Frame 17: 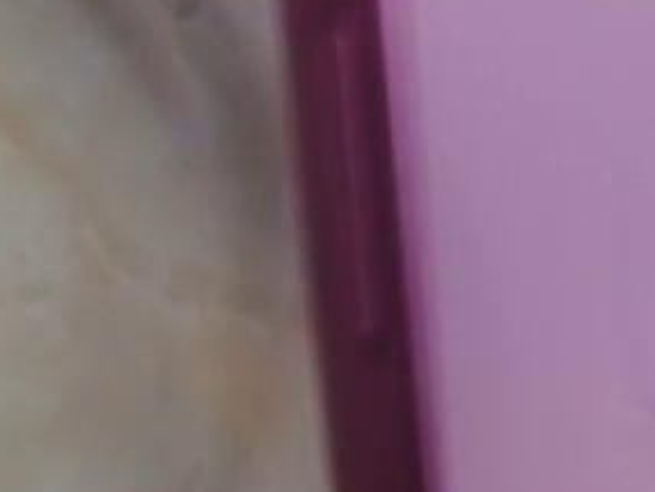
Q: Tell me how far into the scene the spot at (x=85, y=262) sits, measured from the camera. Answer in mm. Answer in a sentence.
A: The z-distance from the camera to the spot at (x=85, y=262) is 176 millimetres.
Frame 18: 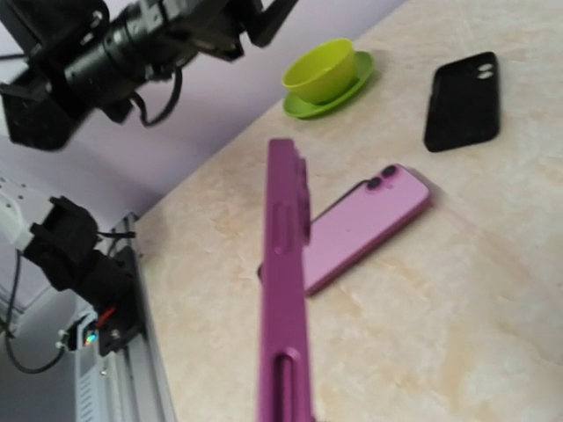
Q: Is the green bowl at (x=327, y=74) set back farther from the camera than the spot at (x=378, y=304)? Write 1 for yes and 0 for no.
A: 1
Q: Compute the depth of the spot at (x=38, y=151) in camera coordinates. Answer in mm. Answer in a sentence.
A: The spot at (x=38, y=151) appears at a camera distance of 669 millimetres.
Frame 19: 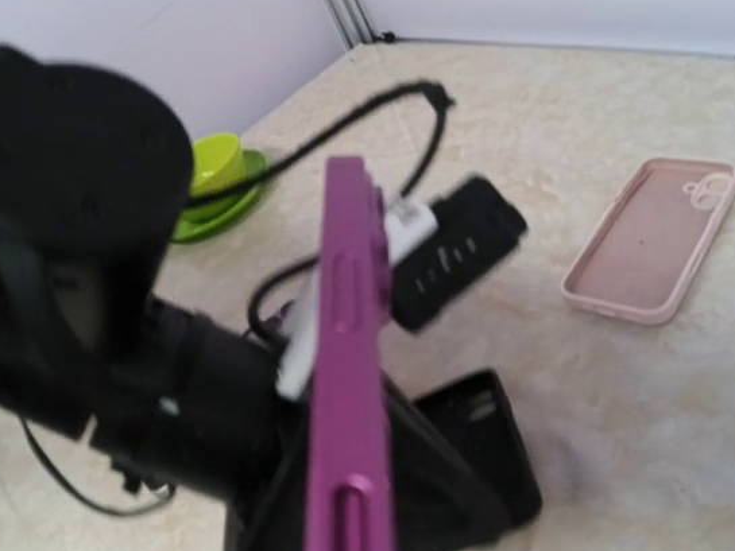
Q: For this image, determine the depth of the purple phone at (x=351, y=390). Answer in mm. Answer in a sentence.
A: The distance from the camera to the purple phone at (x=351, y=390) is 74 millimetres.
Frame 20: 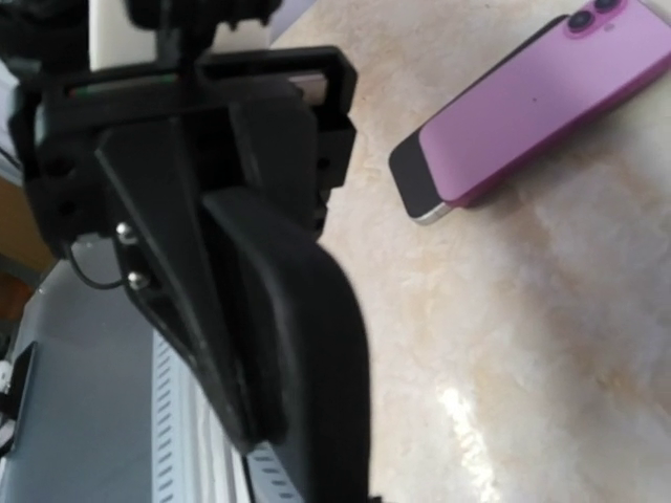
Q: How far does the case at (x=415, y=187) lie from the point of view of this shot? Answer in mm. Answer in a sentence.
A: The estimated depth of the case at (x=415, y=187) from the camera is 311 millimetres.
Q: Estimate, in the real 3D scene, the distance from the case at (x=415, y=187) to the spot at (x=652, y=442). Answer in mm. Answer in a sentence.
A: Taking depth into account, the case at (x=415, y=187) and the spot at (x=652, y=442) are 189 millimetres apart.
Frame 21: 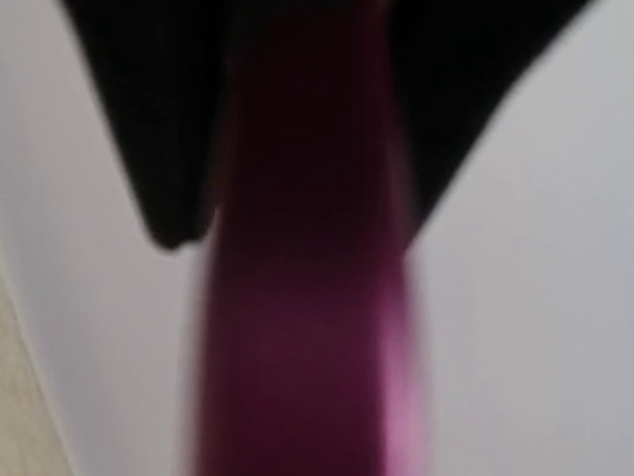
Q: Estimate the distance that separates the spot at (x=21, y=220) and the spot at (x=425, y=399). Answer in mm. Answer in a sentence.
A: distance from the spot at (x=21, y=220) to the spot at (x=425, y=399) is roughly 325 millimetres
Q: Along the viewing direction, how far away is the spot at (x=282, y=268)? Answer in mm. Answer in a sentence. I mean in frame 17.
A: Looking through the camera, the spot at (x=282, y=268) is about 198 millimetres away.
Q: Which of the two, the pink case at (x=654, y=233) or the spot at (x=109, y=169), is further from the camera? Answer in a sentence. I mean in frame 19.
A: Looking at the pink case at (x=654, y=233) and the spot at (x=109, y=169), the one further back is the pink case at (x=654, y=233).
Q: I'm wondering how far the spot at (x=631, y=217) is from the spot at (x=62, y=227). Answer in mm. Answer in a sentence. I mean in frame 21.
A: The distance of the spot at (x=62, y=227) from the spot at (x=631, y=217) is about 418 millimetres.
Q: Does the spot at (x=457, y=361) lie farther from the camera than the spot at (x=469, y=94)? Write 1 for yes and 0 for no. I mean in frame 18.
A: 0
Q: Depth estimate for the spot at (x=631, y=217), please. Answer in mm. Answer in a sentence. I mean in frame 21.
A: Along the camera's viewing axis, the spot at (x=631, y=217) is 645 millimetres out.
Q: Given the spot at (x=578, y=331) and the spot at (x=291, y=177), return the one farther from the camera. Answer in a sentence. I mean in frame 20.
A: Ranking the spot at (x=578, y=331) and the spot at (x=291, y=177) by depth, the farther comes out as the spot at (x=578, y=331).
